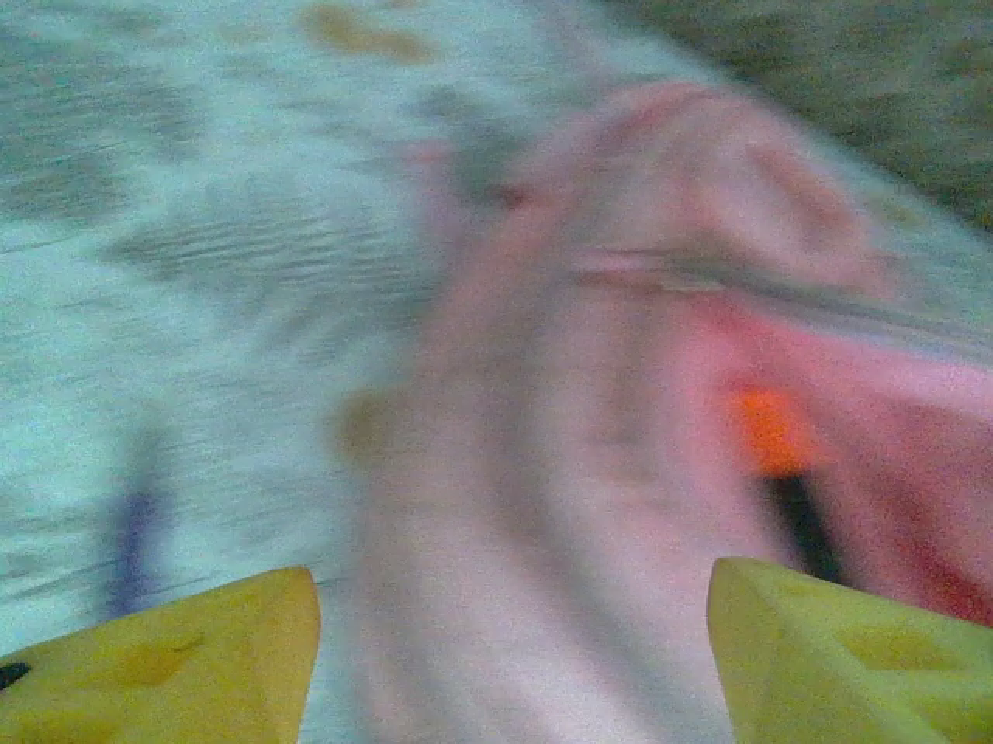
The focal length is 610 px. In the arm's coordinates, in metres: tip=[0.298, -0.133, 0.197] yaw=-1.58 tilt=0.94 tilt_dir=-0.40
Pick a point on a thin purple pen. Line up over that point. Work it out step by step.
Thin purple pen: at (137, 535)
Spot straight below the gripper: (307, 612)
Error right in the image: about -0.066 m
Error up in the image: about 0.027 m
Image right, in the arm's axes = (cos(yaw), sin(yaw)) = (cos(-1.58), sin(-1.58)) = (-0.009, -1.000)
Image up, in the arm's axes = (-sin(yaw), cos(yaw)) = (1.000, -0.009)
Move = error right * image right + error up * image up = -0.066 * (-0.009, -1.000) + 0.027 * (1.000, -0.009) = (0.028, 0.066) m
Goal = tip + move = (0.298, -0.133) + (0.028, 0.066) = (0.326, -0.067) m
Distance to move = sqrt(0.028^2 + 0.066^2) = 0.072 m
Lined up already (within 0.02 m)? 0.072 >= 0.02, so no
